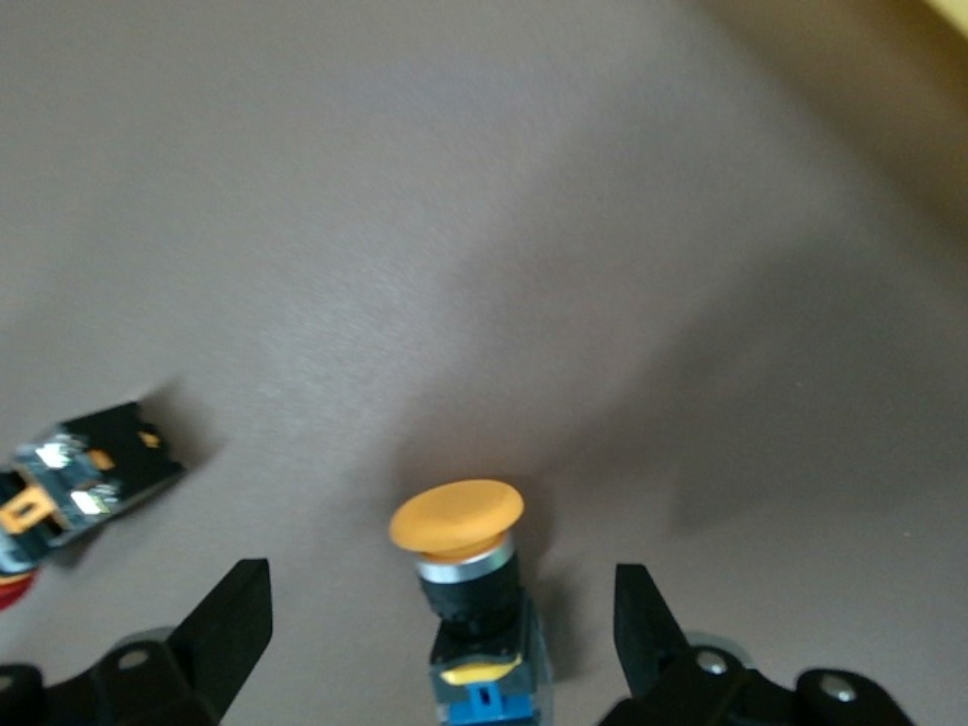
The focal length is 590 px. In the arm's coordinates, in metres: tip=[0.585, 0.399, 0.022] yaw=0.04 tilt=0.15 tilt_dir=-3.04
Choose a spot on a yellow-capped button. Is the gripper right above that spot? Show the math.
Yellow-capped button: at (457, 522)
Spot straight below the gripper: (449, 578)
Offset right in the picture ≈ 0.003 m
Offset up in the picture ≈ 0.016 m
Picture right, in the arm's axes = (cos(yaw), sin(yaw)) = (cos(0.04), sin(0.04)) = (0.999, 0.040)
Picture up, in the arm's axes = (-sin(yaw), cos(yaw)) = (-0.040, 0.999)
Move = offset right · picture right + offset up · picture up = 0.003 · (0.999, 0.040) + 0.016 · (-0.040, 0.999) = (0.002, 0.016) m
New position = tip + move = (0.585, 0.399) + (0.002, 0.016) = (0.587, 0.415) m
Distance to move = √(0.002² + 0.016²) = 0.016 m
Lined up (within 0.02 m)? 0.016 < 0.02, so yes
